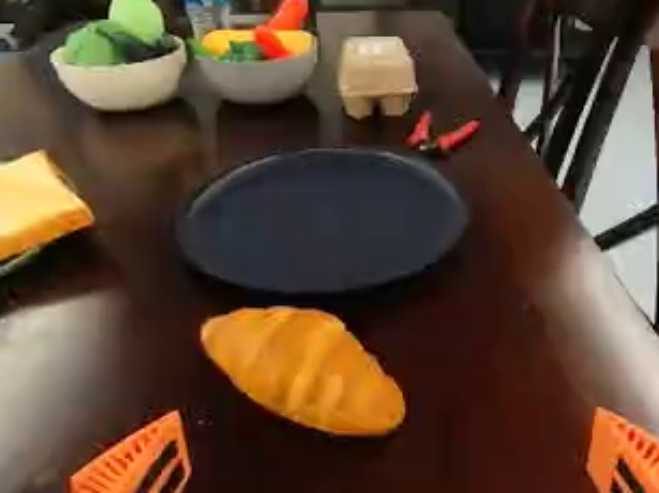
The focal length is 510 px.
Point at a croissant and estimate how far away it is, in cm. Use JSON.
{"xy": [302, 371], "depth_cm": 28.3}
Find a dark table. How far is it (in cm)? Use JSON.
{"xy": [511, 468], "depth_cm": 27.9}
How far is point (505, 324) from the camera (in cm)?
36.9
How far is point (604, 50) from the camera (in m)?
0.727
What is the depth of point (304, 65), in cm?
67.3
